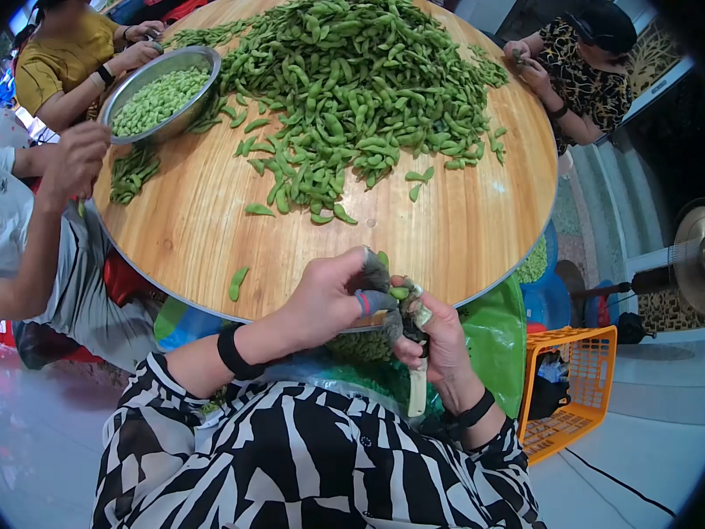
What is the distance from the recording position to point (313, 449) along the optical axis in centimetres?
17.9

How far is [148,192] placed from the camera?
0.337 meters

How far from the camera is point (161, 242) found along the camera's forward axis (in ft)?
1.072

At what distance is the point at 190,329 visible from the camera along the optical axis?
435 millimetres

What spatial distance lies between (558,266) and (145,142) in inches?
70.44

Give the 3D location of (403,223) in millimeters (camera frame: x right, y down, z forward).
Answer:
(73, -59, 384)

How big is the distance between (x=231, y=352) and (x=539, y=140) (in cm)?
73.1

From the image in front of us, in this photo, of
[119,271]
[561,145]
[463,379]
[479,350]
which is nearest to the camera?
[463,379]

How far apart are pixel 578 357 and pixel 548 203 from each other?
0.567m

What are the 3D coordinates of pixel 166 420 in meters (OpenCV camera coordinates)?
(-0.176, 0.147, 0.179)

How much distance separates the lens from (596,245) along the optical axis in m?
1.213

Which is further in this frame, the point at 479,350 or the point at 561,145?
the point at 561,145

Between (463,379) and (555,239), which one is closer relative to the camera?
(463,379)

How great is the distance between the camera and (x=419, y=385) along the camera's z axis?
29.9 centimetres

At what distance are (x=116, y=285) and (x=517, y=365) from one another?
42.57 inches

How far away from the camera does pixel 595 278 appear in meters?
1.171

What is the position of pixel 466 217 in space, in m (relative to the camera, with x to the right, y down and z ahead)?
(0.185, -0.077, 0.405)

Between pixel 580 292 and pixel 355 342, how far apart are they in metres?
1.393

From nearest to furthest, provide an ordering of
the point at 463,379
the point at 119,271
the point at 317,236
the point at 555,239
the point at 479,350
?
the point at 463,379, the point at 317,236, the point at 479,350, the point at 119,271, the point at 555,239

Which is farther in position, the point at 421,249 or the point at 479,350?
the point at 479,350

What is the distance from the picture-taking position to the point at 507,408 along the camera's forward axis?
42.5cm

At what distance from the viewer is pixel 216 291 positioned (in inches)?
12.91

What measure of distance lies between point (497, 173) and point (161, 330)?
2.358 ft
